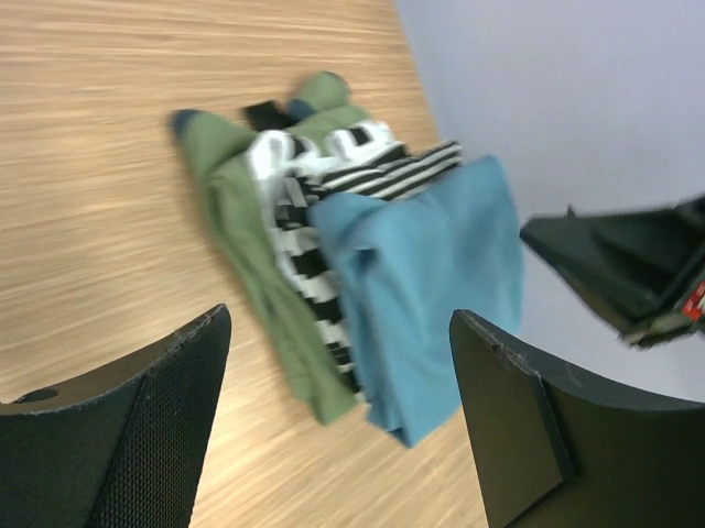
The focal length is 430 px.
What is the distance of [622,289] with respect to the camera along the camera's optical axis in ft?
0.742

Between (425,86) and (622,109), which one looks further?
(425,86)

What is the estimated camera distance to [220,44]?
356 millimetres

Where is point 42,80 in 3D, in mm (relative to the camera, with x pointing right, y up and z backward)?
(-200, 119, -275)

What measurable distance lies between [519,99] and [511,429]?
1.546ft

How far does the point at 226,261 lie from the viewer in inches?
12.96

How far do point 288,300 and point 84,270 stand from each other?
0.133m

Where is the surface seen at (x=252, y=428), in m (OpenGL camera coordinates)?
(-0.075, -0.121, -0.320)

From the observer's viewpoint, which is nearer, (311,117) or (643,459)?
(643,459)

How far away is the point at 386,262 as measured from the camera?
0.875 feet

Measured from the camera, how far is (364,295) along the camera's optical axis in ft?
0.891

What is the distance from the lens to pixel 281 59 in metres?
0.390

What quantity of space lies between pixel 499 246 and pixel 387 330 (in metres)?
0.132

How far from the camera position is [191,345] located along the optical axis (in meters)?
0.113

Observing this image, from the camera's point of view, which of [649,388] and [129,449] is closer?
[129,449]

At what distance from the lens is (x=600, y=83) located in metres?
0.422

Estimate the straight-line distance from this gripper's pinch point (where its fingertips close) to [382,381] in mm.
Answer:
147

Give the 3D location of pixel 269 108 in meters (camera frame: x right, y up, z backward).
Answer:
(-0.072, 0.135, -0.367)

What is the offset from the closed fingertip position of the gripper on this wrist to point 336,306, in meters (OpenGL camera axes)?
(-0.009, -0.011, -0.166)

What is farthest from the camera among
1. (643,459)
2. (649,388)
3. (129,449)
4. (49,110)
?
(649,388)

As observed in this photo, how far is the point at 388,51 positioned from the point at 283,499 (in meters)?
0.455

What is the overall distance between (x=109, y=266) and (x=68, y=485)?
24.9 centimetres

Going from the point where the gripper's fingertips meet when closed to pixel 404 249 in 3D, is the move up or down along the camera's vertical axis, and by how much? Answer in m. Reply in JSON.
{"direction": "up", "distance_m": 0.029}

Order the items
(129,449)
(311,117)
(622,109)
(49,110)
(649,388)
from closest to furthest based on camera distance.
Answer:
(129,449) < (49,110) < (311,117) < (622,109) < (649,388)

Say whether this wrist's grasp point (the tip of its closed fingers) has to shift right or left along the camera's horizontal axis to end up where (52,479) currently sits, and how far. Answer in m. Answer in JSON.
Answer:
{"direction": "left", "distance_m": 0.039}

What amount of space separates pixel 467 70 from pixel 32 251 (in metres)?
0.479

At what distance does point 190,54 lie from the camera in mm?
338
